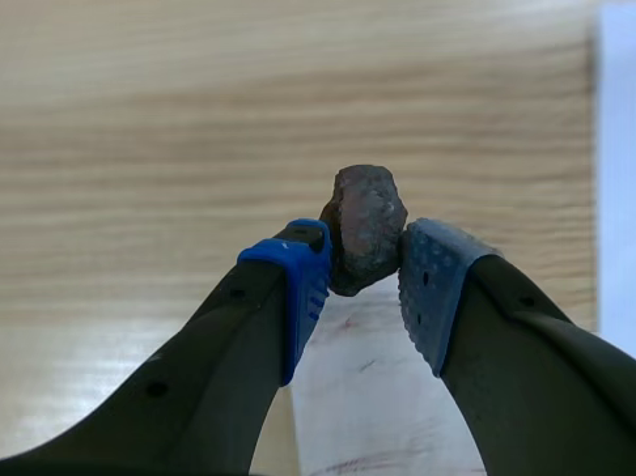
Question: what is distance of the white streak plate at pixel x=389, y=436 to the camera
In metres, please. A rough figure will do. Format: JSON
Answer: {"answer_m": 0.17}

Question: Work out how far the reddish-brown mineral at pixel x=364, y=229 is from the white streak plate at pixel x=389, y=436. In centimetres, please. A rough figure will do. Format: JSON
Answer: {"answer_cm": 7}

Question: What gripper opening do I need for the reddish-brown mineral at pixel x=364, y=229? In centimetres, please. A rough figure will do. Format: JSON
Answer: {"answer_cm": 2}

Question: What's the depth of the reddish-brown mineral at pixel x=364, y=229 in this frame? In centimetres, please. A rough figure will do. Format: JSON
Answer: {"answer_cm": 14}

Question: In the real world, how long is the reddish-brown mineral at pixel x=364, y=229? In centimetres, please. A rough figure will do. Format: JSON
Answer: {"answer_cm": 3}

